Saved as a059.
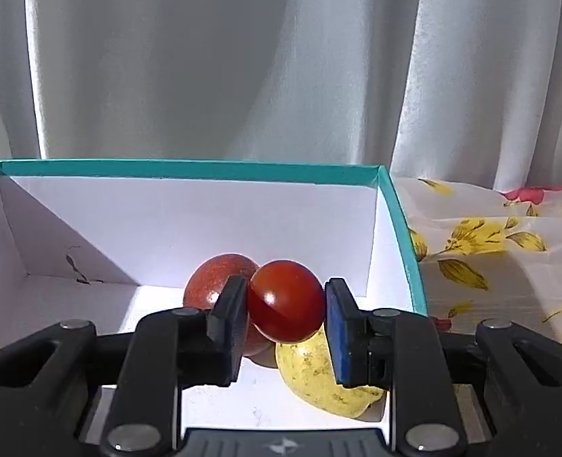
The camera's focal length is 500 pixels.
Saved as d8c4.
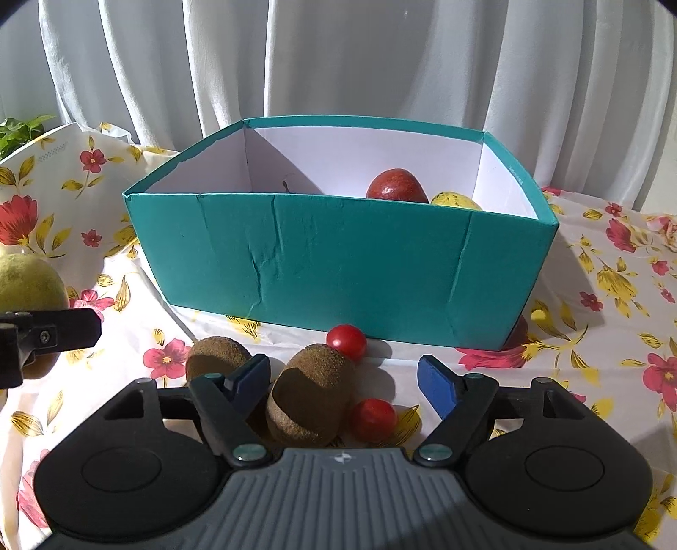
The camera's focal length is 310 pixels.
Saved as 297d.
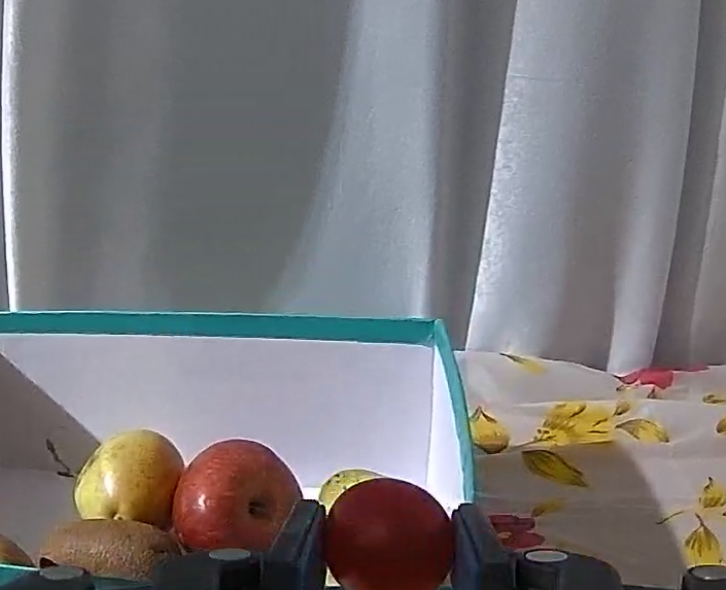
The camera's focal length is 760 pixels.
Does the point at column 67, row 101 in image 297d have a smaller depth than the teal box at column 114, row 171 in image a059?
no
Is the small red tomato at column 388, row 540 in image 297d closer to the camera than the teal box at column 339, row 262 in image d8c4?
yes
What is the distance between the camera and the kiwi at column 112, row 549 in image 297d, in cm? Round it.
32 centimeters
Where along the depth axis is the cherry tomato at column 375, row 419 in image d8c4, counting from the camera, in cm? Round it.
16 centimeters
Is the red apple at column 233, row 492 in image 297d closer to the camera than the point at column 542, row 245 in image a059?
yes
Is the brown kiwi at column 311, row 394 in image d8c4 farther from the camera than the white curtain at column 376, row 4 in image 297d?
no
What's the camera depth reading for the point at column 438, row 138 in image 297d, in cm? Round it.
52 centimeters
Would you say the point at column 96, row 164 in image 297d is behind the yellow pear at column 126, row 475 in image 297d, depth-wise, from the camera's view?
yes
